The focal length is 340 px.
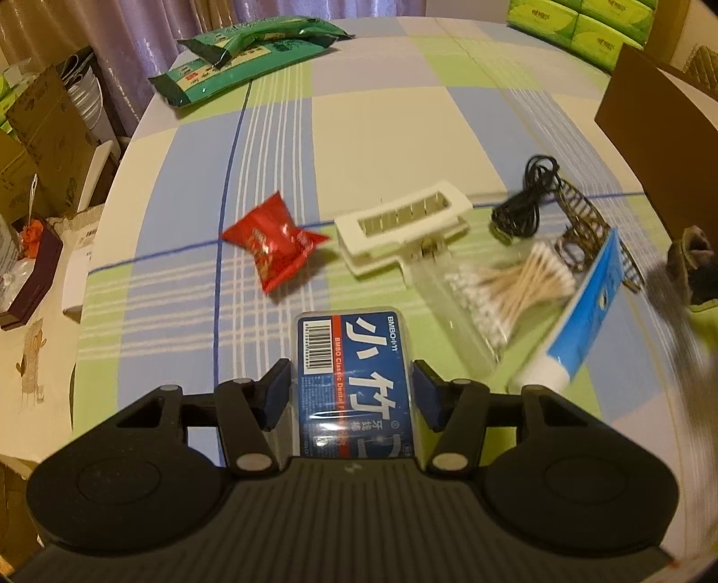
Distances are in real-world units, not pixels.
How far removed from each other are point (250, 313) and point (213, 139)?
7.44 inches

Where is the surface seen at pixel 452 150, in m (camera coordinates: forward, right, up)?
(0.255, 0.082, 0.114)

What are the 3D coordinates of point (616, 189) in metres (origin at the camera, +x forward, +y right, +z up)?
(0.237, 0.251, 0.093)

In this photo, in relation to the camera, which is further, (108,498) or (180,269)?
(180,269)

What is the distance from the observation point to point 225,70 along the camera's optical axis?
0.304 meters

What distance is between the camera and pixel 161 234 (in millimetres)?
225

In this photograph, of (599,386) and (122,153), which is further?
(122,153)

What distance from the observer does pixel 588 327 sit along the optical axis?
15.3 centimetres

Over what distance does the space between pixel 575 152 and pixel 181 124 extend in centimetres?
40.6

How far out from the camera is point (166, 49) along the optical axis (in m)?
0.899

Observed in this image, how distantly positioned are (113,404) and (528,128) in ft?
1.369

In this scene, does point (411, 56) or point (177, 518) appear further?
point (411, 56)

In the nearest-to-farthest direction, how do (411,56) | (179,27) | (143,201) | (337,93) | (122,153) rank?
(143,201) → (337,93) → (411,56) → (179,27) → (122,153)

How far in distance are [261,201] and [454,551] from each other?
237mm

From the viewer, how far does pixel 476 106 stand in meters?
0.289

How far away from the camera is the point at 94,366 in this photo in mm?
177

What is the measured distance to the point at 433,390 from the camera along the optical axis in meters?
0.110

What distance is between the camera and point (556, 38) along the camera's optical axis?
1.272ft

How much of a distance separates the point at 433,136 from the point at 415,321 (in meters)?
0.172

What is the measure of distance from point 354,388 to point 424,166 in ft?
0.606

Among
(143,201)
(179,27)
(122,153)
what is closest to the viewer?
(143,201)

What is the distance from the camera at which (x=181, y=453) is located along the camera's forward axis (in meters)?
0.058

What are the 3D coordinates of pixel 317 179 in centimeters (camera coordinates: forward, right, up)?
(24.2, -2.7, 8.1)
